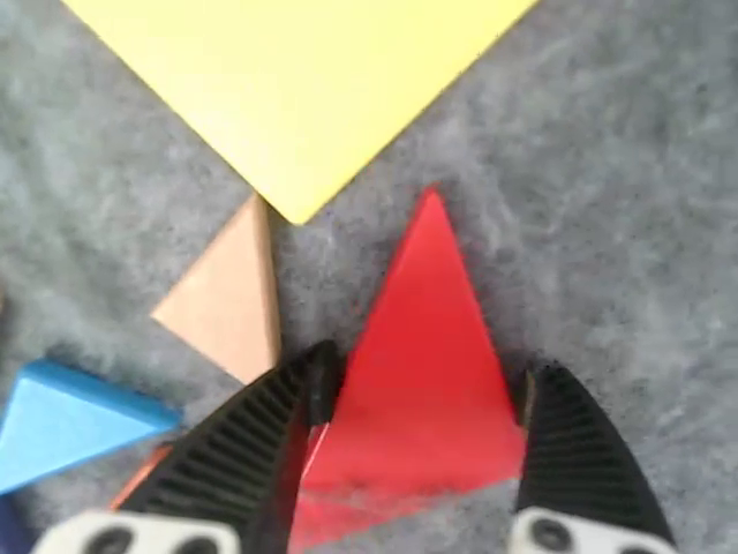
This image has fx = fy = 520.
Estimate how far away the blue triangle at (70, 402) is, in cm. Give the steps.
True span ≈ 2.2 cm
Endpoints: (55, 363), (91, 457)
Span in pixels = sqrt((91 - 55)^2 + (457 - 363)^2) = 101 px
Depth = focal length * true span / span in pixels = 520 * 2.2 / 101 = 11.3 cm
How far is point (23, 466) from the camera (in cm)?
11.5
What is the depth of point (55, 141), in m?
0.101
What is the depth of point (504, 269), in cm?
11.2
